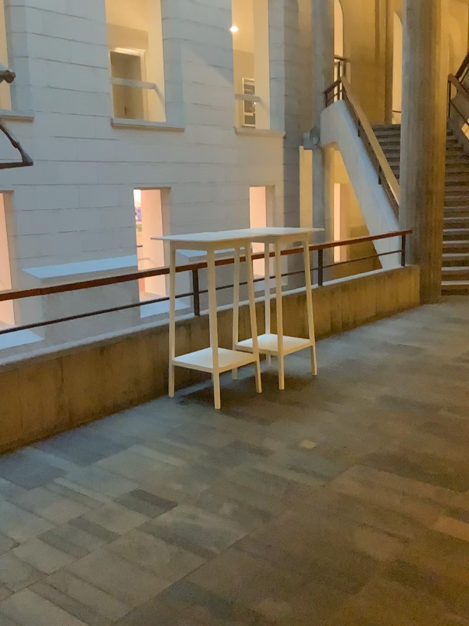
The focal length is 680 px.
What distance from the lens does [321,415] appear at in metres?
4.52

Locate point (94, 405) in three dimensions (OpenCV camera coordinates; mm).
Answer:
(-949, 627, 4646)

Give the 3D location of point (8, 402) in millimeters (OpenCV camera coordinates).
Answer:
(-1363, 537, 4131)

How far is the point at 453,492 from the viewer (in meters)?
3.35

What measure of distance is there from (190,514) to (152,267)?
6.52 ft

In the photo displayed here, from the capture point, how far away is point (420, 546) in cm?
287

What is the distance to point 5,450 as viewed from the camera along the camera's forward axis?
4125mm

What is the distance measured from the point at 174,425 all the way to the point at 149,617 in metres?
2.04

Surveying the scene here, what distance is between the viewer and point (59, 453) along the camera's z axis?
4.03m

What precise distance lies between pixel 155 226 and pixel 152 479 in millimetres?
1838

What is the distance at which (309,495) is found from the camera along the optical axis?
3.39 metres

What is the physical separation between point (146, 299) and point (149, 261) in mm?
276

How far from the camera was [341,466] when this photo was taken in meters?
3.71

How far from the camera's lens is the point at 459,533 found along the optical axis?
9.72 feet

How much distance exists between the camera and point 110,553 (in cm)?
290

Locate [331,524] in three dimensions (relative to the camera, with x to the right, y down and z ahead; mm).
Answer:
(439, 952, 3089)
